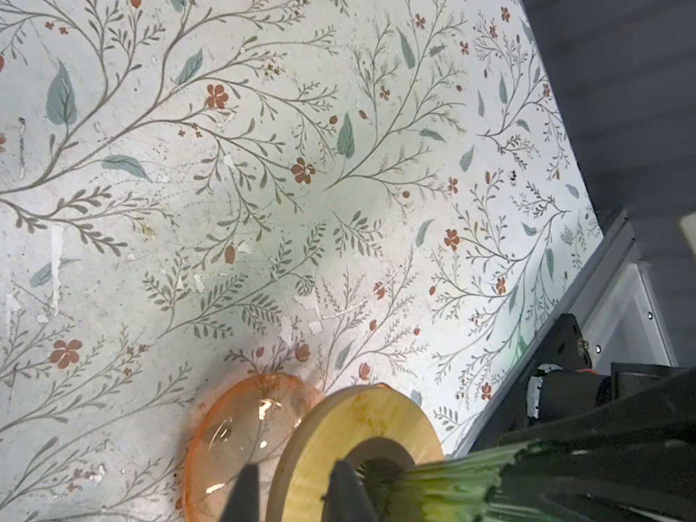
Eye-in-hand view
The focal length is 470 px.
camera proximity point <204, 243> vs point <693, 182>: point <204, 243>
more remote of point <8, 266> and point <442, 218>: point <442, 218>
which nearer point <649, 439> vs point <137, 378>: point <649, 439>
